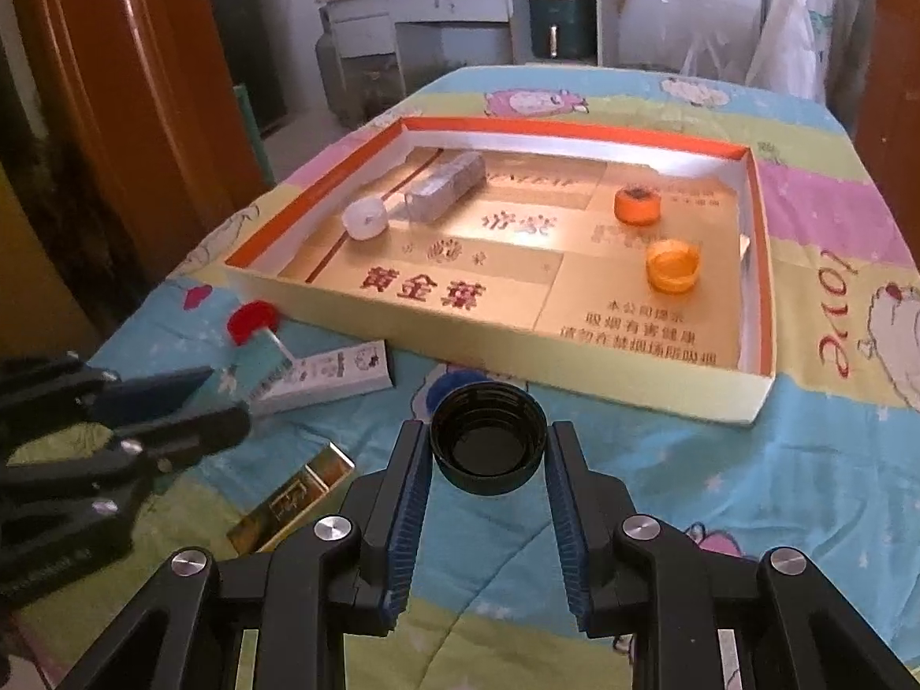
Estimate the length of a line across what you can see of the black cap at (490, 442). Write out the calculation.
Real size: about 3.0 cm
Endpoints: (486, 381), (494, 496)
Size in pixels = sqrt((494 - 486)^2 + (496 - 381)^2) = 115 px
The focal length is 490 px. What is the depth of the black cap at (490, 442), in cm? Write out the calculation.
Distance = focal length * real size / size in pixels = 490 * 3.0 / 115 = 12.8 cm
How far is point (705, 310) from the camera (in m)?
0.234
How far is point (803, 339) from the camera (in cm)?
21.5
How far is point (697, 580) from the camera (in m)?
0.064
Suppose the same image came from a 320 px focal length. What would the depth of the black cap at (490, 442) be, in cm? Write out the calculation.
Distance = focal length * real size / size in pixels = 320 * 3.0 / 115 = 8.3 cm
